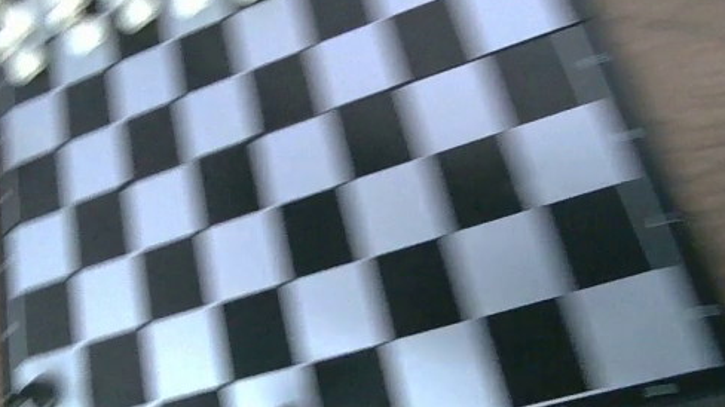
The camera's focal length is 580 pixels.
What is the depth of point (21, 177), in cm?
27.5
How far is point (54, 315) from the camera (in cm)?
25.0
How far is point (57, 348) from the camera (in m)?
0.245
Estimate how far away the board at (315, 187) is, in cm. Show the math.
True size ≈ 27.2 cm
Endpoints: (1, 250), (642, 122)
Apparent size = √((642 − 1)² + (250 − 122)²) = 654 px
Distance from the camera = focal length × true size / apparent size = 580 × 27.2 / 654 = 24.1 cm
